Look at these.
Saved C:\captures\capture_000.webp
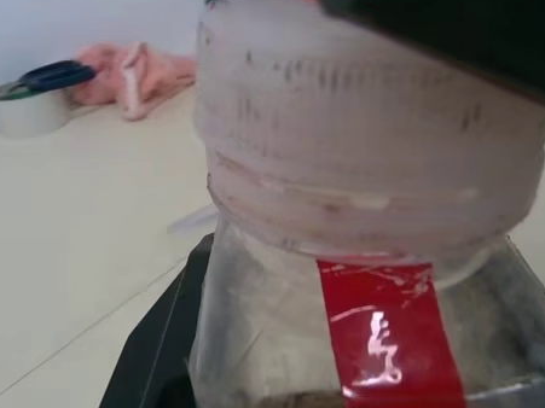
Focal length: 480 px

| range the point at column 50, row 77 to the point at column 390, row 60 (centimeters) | 60.0 |
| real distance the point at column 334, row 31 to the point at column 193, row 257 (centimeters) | 3.9 |
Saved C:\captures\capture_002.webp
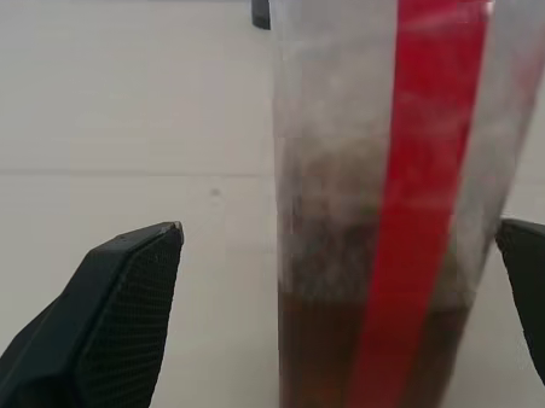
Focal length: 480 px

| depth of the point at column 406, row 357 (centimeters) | 10.6 |
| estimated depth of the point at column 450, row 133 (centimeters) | 7.9 |
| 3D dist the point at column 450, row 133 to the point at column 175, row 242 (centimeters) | 5.6 |
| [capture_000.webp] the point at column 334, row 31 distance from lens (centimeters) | 6.0 |
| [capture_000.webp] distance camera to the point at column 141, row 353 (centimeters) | 6.5 |
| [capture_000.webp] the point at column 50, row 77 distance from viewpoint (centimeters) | 57.6 |
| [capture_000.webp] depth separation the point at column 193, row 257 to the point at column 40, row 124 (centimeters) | 48.9 |
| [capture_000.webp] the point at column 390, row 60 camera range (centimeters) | 6.1 |
